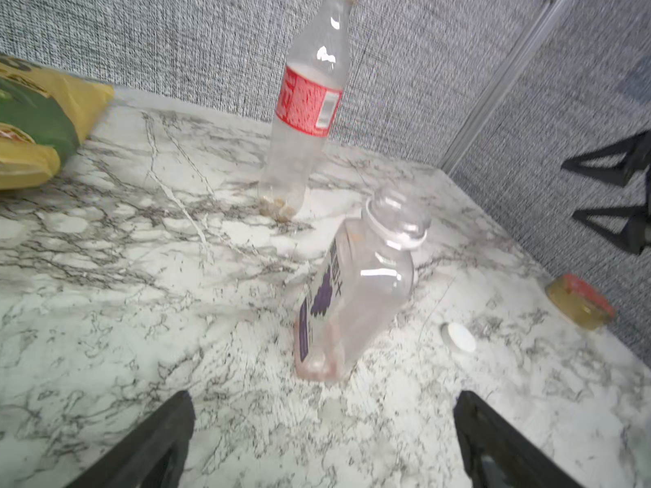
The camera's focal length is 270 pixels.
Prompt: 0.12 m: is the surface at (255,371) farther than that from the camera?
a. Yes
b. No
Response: a

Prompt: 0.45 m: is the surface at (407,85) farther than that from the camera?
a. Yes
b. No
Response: a

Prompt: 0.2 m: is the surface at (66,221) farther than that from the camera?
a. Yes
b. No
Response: a

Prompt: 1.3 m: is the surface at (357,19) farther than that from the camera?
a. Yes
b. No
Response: b

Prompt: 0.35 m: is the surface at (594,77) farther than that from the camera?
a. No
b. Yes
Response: b

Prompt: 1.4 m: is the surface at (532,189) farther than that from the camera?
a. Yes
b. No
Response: b

